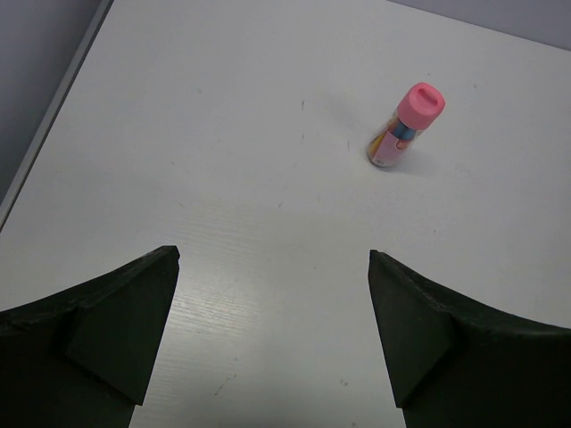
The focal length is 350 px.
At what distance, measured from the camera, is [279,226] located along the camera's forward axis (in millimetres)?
422

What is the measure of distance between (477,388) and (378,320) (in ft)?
0.220

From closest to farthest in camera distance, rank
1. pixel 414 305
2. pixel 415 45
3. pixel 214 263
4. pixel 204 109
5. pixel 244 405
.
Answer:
pixel 414 305 < pixel 244 405 < pixel 214 263 < pixel 204 109 < pixel 415 45

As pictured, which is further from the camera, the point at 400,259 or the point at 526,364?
the point at 400,259

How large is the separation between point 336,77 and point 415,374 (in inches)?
19.53

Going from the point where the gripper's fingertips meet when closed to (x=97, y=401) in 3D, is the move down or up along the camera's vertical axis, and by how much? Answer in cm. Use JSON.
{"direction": "down", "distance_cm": 3.0}

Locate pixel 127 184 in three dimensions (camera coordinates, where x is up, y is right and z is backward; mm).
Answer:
(39, -185, -408)

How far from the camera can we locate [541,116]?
0.565 meters

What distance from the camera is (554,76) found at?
605 millimetres

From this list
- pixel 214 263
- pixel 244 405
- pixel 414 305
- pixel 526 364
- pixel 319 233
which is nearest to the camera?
pixel 526 364

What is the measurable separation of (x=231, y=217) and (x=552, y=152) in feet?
1.665

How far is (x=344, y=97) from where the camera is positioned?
1.668 ft

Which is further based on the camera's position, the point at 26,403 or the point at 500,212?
the point at 500,212

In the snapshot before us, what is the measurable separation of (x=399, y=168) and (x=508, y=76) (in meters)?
0.297

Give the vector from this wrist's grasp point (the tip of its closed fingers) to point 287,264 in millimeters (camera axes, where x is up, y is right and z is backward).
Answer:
(-38, 9, -258)

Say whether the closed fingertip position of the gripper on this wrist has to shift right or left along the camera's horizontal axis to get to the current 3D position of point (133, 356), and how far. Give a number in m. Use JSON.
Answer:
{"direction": "left", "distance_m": 0.041}

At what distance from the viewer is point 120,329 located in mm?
99

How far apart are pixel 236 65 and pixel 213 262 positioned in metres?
0.286

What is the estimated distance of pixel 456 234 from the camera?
18.08 inches

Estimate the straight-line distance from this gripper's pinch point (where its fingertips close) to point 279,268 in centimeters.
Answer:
25.8

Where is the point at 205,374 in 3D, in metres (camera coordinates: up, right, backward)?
(-0.159, -0.081, -0.353)

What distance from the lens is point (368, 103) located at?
51.2 cm

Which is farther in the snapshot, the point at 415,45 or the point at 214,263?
the point at 415,45

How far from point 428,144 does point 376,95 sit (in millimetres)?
104

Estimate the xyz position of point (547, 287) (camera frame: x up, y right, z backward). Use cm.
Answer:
(-9.2, 34.3, -45.4)

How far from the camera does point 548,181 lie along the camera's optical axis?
20.41 inches

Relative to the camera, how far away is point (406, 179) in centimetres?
47.6
